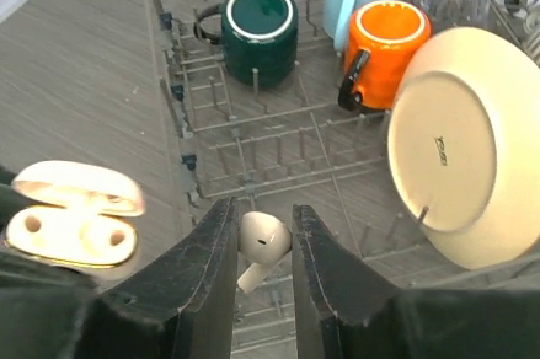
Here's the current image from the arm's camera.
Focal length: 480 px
Tell me the width of the lid at <67, 185> in the real world. In centimeters, please. 2.0 centimetres wide.
Along whichever side is longest, how long is the lid at <67, 185> in centimeters? Looks like 5.1 centimetres.
Say the depth of the charging case at <71, 229>. In centimeters, please. It's about 19.7 centimetres away.
Let me know the depth of the lid at <67, 185>. In centimeters, please. About 19.6 centimetres.
